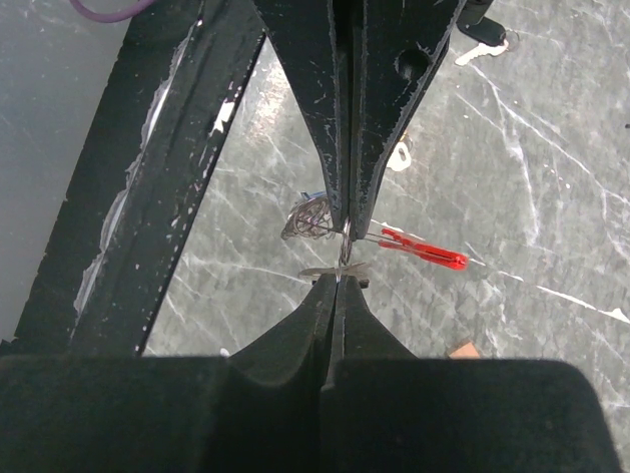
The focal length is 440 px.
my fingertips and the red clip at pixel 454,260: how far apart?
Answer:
0.289 m
